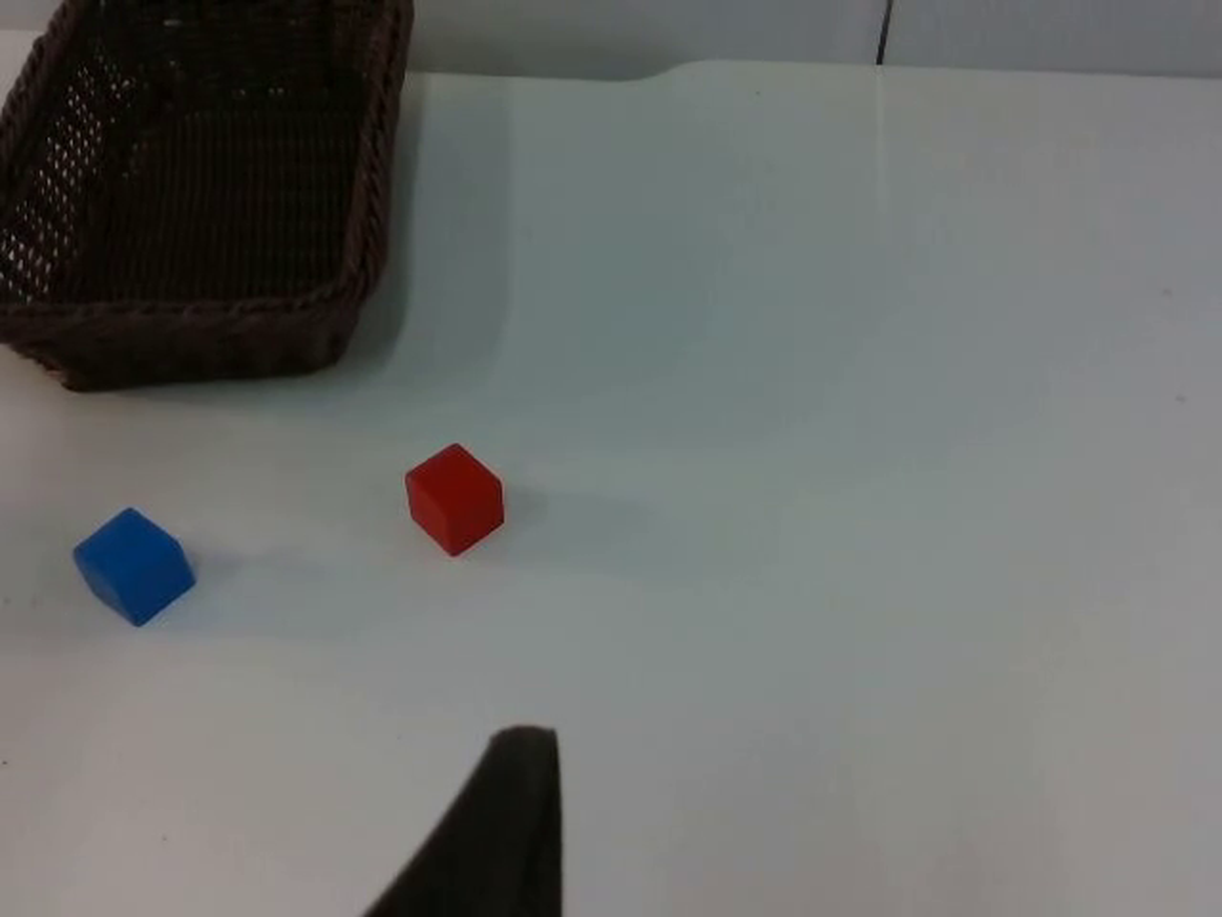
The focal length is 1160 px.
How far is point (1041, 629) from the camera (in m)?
0.47
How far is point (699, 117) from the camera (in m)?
0.71
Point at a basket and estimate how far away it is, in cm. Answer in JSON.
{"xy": [193, 348], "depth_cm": 52.4}
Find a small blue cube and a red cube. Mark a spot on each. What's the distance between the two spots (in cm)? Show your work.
Small blue cube: at (134, 566), depth ≈ 45.7 cm
Red cube: at (455, 497), depth ≈ 47.6 cm
Difference across the image ≈ 12.5 cm
Depth difference = 47.6 − 45.7 = 1.9 cm
Total distance = √(difference across the image² + depth difference²) = √(12.5² + 1.9²) = 12.6 cm
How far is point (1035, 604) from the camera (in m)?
0.47
